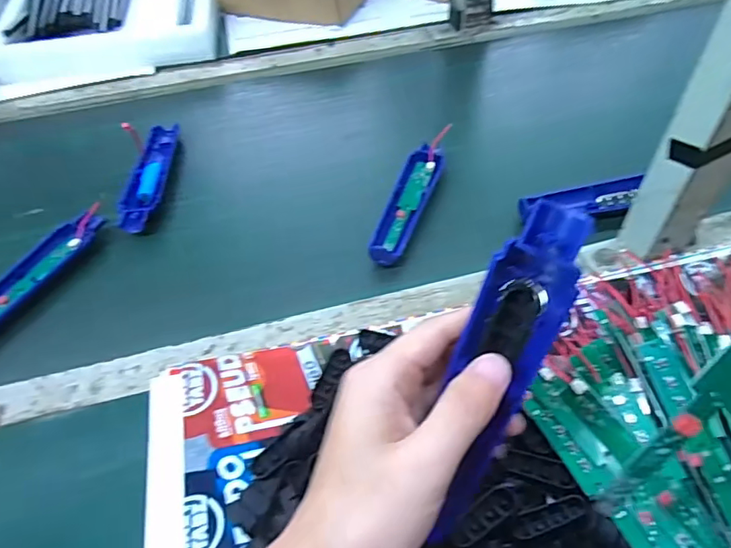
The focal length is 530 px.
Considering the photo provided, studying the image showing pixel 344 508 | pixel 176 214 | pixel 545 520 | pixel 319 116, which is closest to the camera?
pixel 344 508

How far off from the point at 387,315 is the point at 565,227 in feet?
0.783

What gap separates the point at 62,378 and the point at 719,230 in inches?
23.51

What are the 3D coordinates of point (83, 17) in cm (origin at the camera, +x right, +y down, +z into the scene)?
(-38.9, -35.5, 73.3)

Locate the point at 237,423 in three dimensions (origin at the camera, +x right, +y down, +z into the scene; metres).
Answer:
(-0.093, 0.107, 0.394)

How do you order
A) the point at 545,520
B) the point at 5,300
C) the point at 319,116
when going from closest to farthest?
1. the point at 545,520
2. the point at 5,300
3. the point at 319,116

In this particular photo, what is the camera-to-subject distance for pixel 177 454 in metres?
0.383

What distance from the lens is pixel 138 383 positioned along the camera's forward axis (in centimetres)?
43.2

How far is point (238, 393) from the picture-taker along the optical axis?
40.7cm

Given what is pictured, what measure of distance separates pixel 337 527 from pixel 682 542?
0.224 m

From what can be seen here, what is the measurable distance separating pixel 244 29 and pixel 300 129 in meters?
0.212

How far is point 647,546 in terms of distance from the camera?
31.5 cm

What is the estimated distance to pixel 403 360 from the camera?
24.4cm

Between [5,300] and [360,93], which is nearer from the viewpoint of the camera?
[5,300]

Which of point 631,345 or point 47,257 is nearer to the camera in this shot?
point 631,345

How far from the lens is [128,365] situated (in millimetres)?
444

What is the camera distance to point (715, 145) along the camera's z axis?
370mm

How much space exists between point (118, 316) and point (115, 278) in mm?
46

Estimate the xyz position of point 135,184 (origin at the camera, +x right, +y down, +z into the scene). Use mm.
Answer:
(-244, -96, 570)

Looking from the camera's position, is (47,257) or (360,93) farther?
(360,93)

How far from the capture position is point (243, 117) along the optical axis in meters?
0.682

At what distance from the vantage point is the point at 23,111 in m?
0.678
